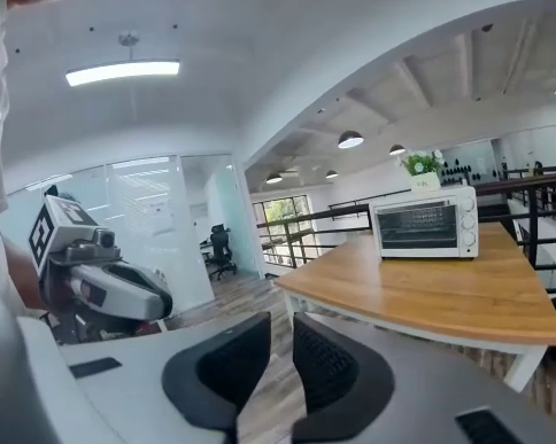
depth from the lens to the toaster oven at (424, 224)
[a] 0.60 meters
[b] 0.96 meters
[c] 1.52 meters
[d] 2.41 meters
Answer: a
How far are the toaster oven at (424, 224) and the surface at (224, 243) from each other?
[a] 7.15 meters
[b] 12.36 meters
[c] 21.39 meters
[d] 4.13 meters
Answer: d
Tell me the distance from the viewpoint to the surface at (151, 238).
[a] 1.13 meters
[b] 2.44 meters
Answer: b
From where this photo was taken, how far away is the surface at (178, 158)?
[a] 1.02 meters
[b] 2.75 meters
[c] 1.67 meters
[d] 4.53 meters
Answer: b
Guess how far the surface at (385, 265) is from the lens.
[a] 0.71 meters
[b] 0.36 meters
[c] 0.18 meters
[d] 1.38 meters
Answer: a
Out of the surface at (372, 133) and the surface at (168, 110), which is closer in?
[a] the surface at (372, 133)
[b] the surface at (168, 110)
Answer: b
